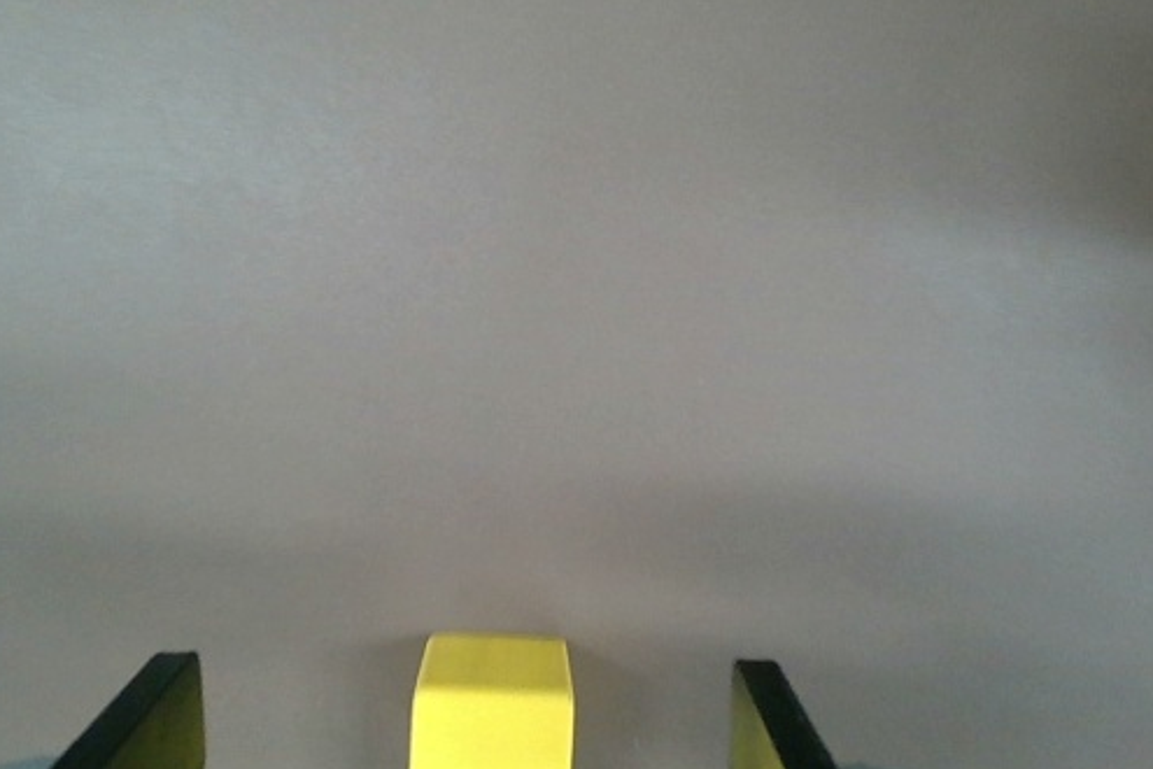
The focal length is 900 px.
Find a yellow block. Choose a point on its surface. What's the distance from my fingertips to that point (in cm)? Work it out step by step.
Where the fingertips would meet: pixel (475, 681), depth: about 16.4 cm
Yellow block: pixel (494, 697), depth: about 27.3 cm
Forward = object depth - fingertip depth = 27.3 - 16.4 = 10.9 cm
Right of the fingertips: about -0.1 cm
Down from the fingertips: about 4.5 cm
Straight-line distance = sqrt(forward^2 + right^2 + down^2) = sqrt(10.9^2 + (-0.1)^2 + 4.5^2) = 11.8 cm
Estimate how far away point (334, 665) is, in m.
0.32
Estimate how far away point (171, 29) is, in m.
0.31
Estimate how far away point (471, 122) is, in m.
0.31
